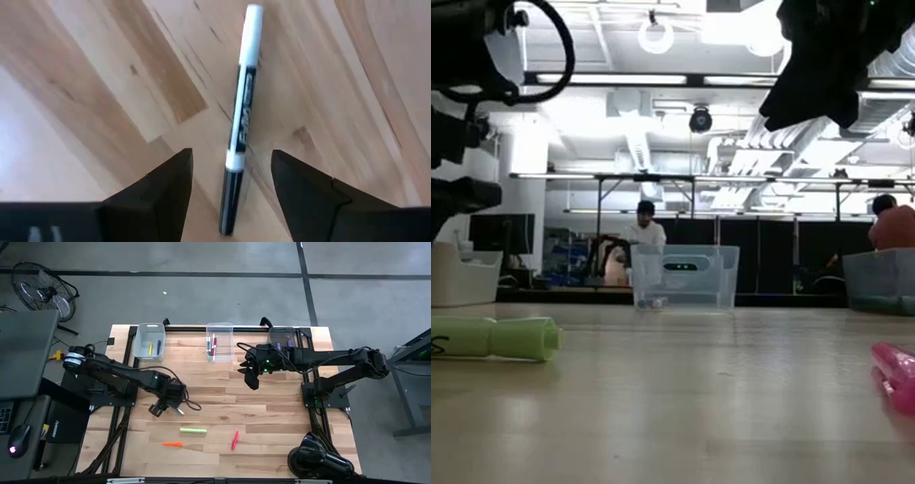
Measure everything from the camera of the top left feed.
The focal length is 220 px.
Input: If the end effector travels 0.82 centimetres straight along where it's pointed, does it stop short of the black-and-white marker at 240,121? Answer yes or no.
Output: Yes
